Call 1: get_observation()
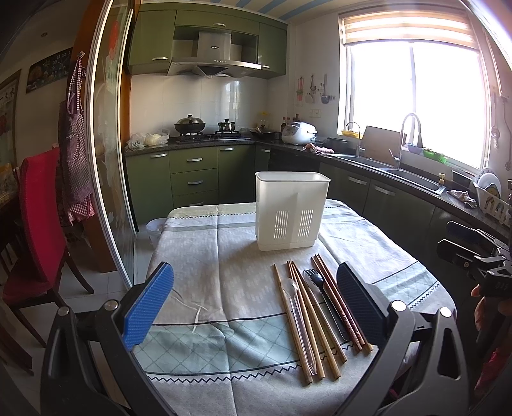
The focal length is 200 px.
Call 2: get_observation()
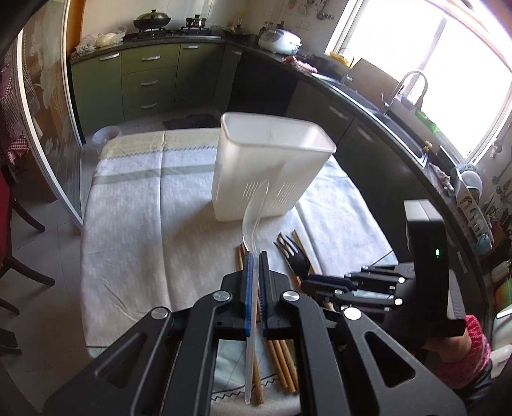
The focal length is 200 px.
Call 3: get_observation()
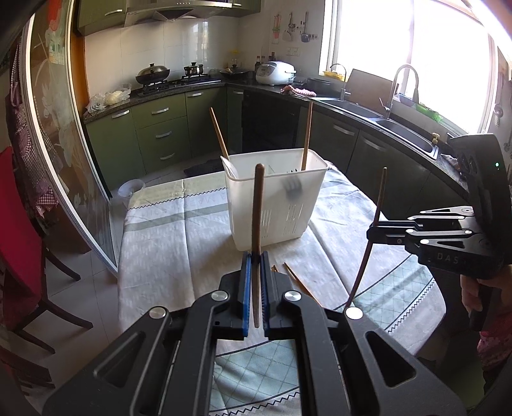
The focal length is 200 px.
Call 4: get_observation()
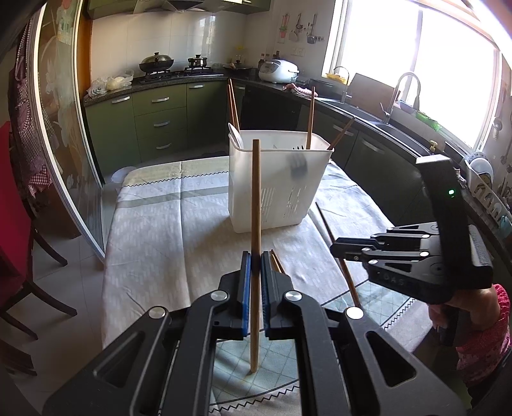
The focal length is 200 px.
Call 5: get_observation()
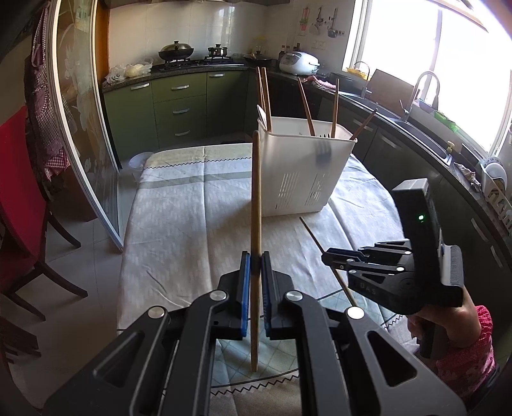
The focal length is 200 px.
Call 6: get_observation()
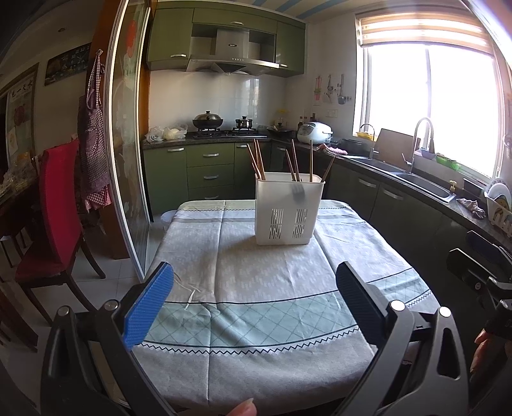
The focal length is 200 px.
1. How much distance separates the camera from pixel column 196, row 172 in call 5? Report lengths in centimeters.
40.7 centimeters.
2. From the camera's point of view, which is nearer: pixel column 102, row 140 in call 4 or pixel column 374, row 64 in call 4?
Pixel column 374, row 64 in call 4.
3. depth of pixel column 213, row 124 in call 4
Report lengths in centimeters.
173.9 centimeters.
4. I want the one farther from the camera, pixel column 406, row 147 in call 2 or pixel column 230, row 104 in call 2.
Pixel column 230, row 104 in call 2.
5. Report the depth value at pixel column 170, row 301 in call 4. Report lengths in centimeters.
22.8 centimeters.
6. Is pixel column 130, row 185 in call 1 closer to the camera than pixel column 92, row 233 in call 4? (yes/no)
No.
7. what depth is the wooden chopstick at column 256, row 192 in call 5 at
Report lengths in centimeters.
12.1 centimeters.
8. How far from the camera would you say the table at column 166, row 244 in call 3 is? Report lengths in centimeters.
34.4 centimeters.
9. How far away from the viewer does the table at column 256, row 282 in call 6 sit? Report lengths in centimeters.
34.8 centimeters.
